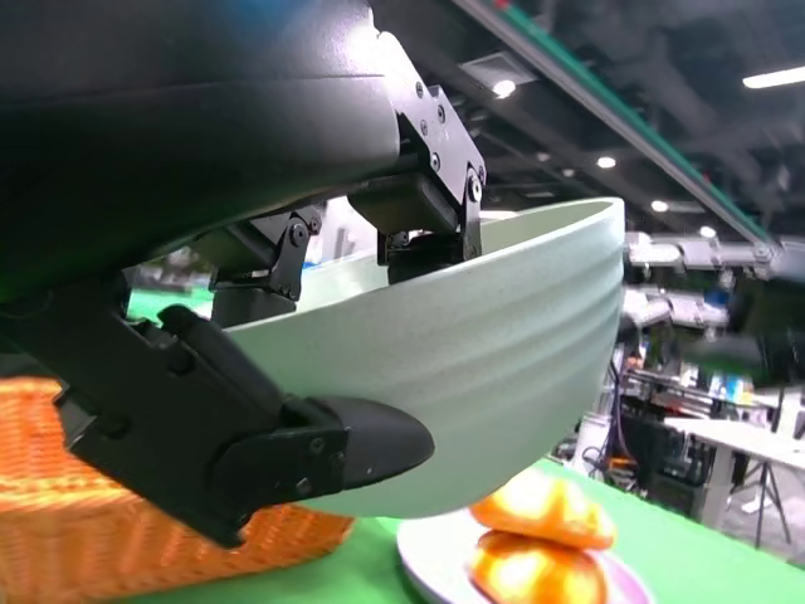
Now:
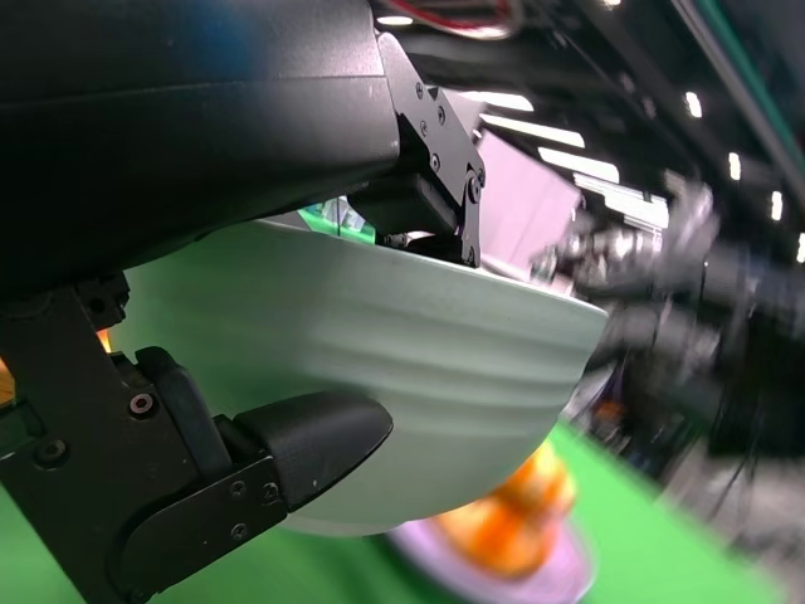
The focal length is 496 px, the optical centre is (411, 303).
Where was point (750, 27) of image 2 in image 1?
[630, 91]
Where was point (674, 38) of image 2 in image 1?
[571, 112]
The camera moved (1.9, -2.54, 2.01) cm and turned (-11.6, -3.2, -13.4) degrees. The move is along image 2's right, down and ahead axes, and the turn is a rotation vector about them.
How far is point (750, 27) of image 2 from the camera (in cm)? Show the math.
In image 1: (630, 91)
Lens distortion: small
With the camera's turn undone = (630, 91) rotated by (11.6, 3.2, 13.4) degrees = (752, 22)
Shift in y = 22 - 27 = -5 px, too small to triangulate
Estimated depth: about 346.7 cm
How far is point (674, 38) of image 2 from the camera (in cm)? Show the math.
In image 1: (571, 112)
Lens distortion: small
With the camera's turn undone = (571, 112) rotated by (11.6, 3.2, 13.4) degrees = (678, 33)
Shift in y = 33 - 38 = -5 px, too small to triangulate
Estimated depth: about 373.8 cm
